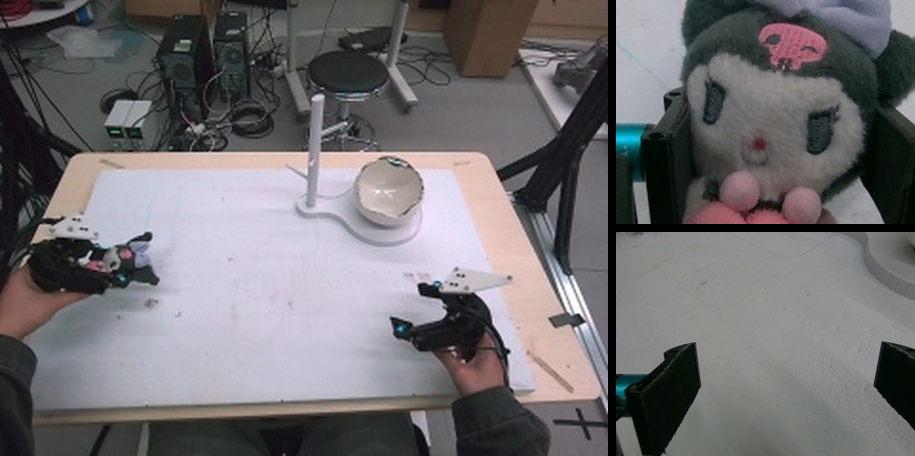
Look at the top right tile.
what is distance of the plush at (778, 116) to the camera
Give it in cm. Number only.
7.4
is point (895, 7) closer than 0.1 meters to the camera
No
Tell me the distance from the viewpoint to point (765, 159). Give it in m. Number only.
0.077
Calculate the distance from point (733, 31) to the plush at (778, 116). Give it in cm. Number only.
2.7
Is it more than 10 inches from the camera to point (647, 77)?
No
